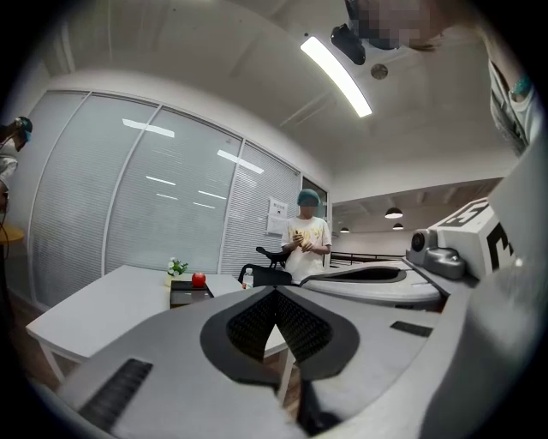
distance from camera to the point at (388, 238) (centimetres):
337.6
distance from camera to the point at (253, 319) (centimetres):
7.3
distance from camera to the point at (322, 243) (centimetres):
123.2
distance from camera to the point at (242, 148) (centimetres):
151.6
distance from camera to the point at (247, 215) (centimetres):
150.9
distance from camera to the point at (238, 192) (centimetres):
146.7
